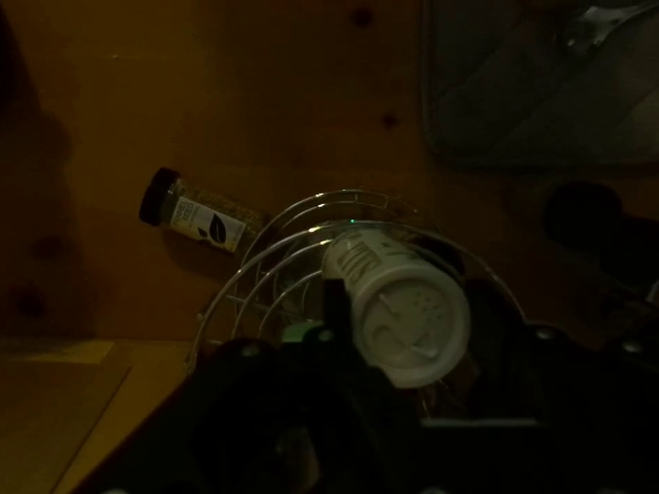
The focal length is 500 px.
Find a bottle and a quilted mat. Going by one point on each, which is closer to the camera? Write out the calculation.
Bottle: pixel (403, 322), depth: about 16.1 cm
Quilted mat: pixel (533, 123), depth: about 38.4 cm
Comparison: 16.1 < 38.4
Answer: bottle
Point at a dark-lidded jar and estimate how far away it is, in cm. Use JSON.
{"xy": [208, 219], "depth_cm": 37.0}
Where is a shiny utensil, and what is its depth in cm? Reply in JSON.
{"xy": [589, 31], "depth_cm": 35.5}
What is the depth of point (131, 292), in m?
0.430
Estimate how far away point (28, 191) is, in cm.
40.7
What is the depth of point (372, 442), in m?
0.082
